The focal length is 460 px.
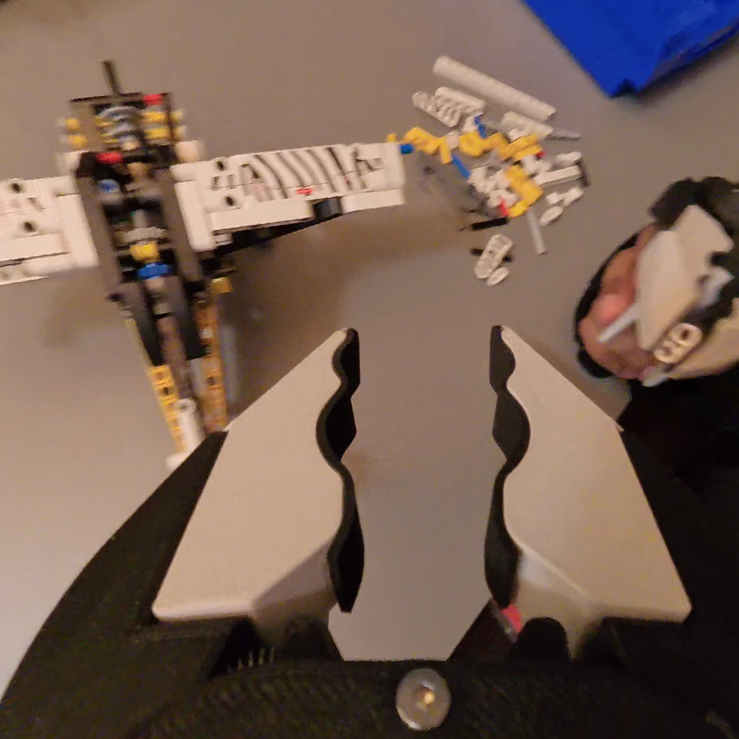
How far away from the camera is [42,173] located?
0.332m

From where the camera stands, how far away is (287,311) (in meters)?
0.314

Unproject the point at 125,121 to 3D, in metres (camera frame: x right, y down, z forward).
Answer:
(-0.113, -0.118, 0.244)

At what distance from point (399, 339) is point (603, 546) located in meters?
0.251

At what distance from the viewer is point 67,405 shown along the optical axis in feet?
0.949

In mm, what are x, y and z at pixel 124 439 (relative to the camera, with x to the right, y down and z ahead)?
(-136, 42, 285)

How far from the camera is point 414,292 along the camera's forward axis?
1.060ft

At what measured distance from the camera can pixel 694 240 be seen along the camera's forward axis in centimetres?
17.6

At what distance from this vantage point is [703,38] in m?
0.344

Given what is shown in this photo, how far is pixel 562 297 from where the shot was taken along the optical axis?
328 mm

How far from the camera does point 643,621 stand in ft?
0.183

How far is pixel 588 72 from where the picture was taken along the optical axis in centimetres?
38.8

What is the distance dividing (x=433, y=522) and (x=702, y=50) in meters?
0.455

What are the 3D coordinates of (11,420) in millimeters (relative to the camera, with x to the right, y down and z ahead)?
(-193, 30, 286)
